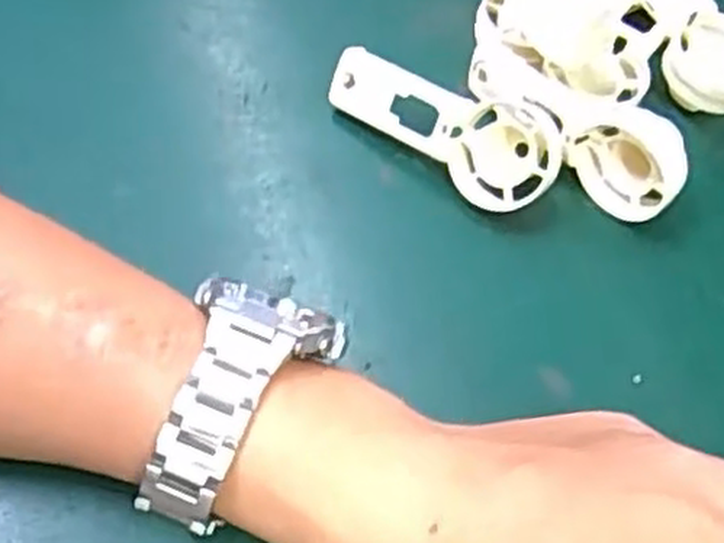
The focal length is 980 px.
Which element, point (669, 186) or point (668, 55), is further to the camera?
point (668, 55)

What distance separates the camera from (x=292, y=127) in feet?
1.26

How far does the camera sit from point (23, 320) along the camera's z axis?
276mm

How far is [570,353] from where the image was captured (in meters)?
0.34

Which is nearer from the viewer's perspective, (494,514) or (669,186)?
(494,514)

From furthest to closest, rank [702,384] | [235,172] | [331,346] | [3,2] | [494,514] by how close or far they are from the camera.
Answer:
[3,2]
[235,172]
[702,384]
[331,346]
[494,514]

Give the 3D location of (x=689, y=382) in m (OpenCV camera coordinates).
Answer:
(0.114, 0.039, 0.341)

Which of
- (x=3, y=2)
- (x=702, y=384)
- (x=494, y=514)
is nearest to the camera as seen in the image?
(x=494, y=514)

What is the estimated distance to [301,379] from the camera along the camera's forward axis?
28.3 centimetres

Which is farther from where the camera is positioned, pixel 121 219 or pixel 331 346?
pixel 121 219

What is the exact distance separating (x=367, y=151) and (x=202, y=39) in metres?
0.09

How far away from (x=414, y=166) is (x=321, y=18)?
83 millimetres

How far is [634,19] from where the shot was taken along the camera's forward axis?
38.8 centimetres

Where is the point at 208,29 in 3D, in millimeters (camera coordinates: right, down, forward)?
(-64, -100, 404)

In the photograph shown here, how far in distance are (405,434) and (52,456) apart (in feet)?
0.35

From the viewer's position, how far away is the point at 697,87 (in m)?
0.38

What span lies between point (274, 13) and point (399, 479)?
8.81 inches

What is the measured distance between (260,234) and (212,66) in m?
0.08

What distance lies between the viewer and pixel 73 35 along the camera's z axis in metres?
0.40

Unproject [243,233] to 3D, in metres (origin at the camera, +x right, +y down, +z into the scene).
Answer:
(-0.044, -0.014, 0.363)

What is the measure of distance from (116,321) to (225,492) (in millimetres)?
58

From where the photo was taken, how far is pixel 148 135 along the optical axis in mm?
379

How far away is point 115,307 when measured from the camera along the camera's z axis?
28.1 cm
